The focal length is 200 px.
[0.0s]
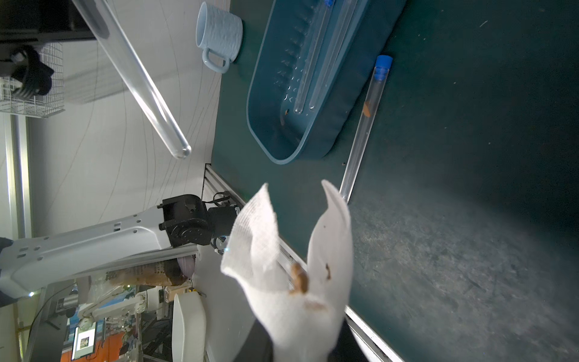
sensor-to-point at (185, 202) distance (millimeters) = 379
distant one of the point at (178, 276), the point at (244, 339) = point at (178, 276)
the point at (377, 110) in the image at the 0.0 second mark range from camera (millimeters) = 227
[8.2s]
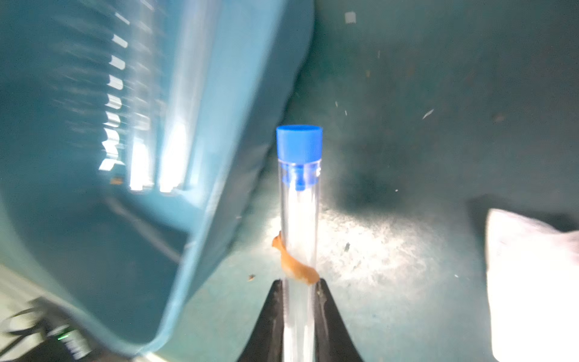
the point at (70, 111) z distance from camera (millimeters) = 153
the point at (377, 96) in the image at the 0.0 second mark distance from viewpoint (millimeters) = 223
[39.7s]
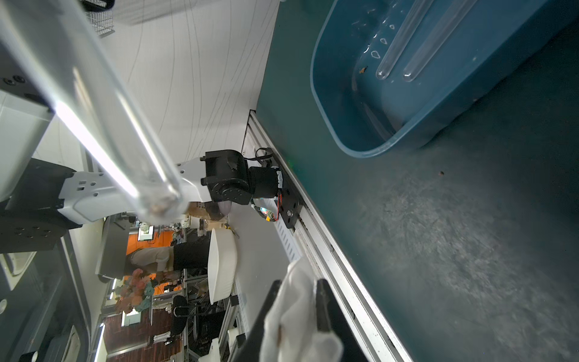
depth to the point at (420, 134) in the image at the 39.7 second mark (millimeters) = 152
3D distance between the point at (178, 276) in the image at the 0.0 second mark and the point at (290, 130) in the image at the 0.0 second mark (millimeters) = 636
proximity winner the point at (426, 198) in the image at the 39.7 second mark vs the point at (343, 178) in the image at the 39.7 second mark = point at (426, 198) in the image at the 39.7 second mark
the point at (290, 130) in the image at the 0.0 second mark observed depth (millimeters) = 332
